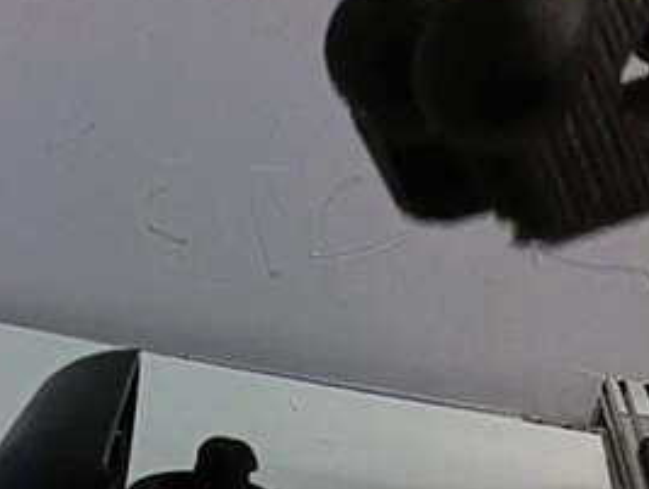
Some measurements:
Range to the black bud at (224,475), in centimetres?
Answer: 9.4 cm.
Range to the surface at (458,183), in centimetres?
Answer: 7.6 cm.
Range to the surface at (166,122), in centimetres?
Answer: 75.5 cm.
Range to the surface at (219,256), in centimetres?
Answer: 78.7 cm.
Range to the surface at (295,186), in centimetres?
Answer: 75.5 cm.
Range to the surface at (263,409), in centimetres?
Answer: 71.7 cm.
